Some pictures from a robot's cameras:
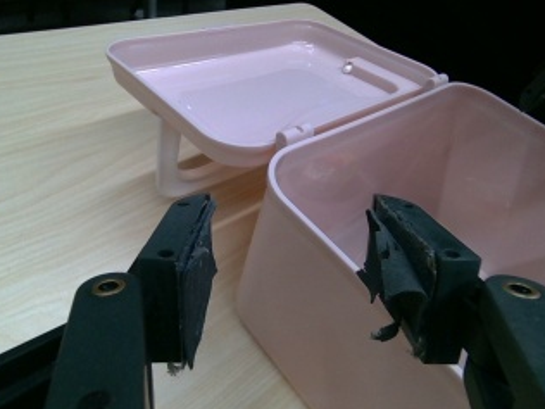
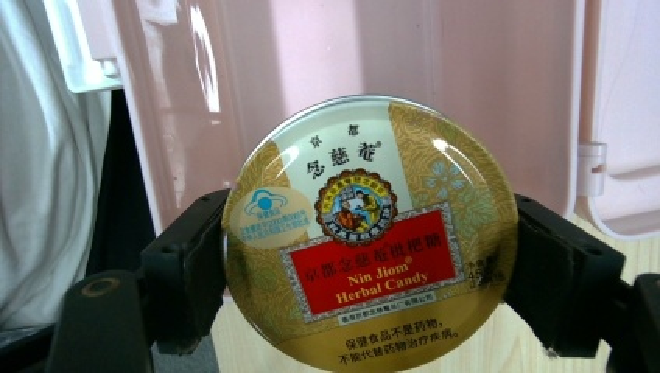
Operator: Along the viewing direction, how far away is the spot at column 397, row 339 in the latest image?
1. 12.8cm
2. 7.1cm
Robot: 2.
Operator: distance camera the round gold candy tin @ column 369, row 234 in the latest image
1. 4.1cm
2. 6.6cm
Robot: 2.
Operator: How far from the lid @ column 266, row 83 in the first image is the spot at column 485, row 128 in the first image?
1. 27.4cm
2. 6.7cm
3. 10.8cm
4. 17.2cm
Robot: 4.
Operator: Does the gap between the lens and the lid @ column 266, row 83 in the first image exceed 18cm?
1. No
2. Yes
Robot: 2.
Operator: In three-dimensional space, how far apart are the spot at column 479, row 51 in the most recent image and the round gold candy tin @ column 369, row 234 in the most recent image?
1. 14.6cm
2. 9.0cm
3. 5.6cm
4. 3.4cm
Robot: 1.
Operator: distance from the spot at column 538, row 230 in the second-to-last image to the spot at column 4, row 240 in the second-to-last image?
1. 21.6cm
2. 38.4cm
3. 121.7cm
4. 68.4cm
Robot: 2.
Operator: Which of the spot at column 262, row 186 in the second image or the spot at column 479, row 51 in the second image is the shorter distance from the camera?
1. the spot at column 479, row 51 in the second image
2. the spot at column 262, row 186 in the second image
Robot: 2.
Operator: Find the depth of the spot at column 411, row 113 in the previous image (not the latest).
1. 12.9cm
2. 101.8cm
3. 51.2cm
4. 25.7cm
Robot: 4.
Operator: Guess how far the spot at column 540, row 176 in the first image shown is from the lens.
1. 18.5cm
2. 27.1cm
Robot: 2.
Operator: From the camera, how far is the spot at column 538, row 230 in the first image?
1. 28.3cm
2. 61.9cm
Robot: 1.
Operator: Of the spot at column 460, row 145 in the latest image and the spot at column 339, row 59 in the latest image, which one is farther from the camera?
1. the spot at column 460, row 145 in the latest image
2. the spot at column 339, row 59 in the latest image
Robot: 2.
